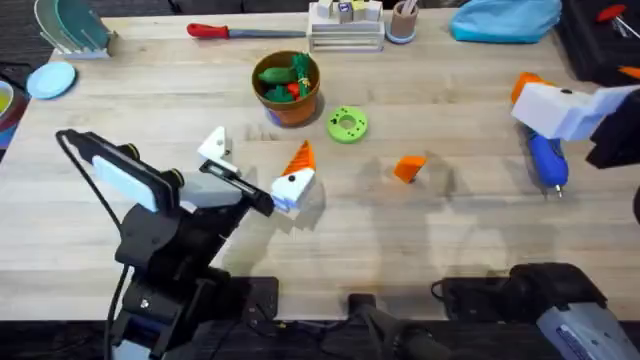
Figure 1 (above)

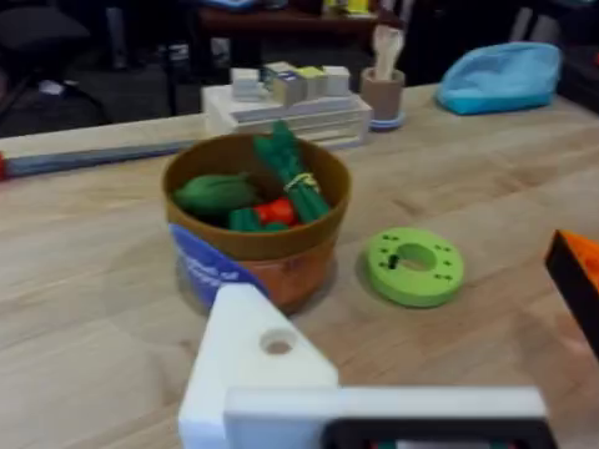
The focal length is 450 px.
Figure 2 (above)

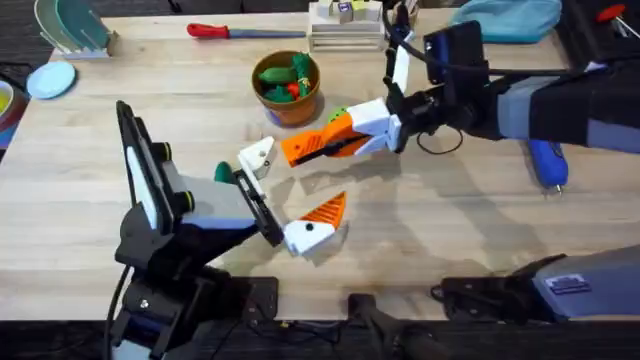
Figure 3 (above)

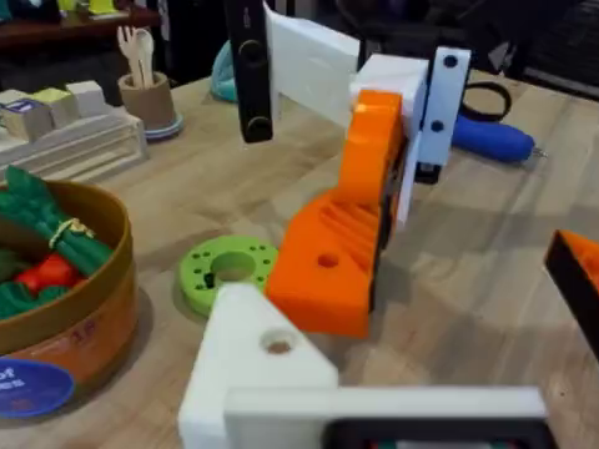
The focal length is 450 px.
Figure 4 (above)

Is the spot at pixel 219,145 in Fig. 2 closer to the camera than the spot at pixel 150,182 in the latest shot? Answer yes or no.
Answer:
Yes
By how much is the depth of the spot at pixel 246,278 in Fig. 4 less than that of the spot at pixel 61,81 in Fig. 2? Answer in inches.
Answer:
89.7 inches
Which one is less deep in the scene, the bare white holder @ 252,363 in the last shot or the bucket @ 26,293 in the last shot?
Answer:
The bare white holder
